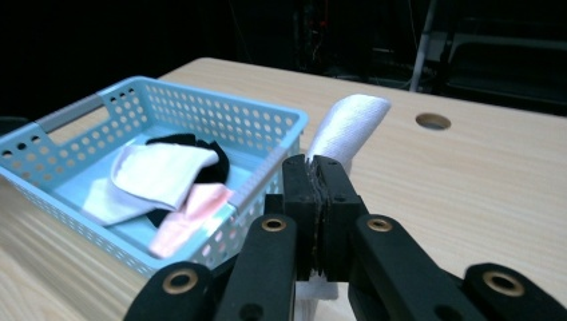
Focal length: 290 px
Query: Can you see whether the point at column 393, row 79 or the point at column 207, row 224 is farther from the camera?
Result: the point at column 393, row 79
Query: What is the distance between the camera and the point at column 379, row 179 (cm)?
Result: 34.8 cm
Query: How far back from the lens is the point at column 564, row 182 (cm)?
Result: 32.7 cm
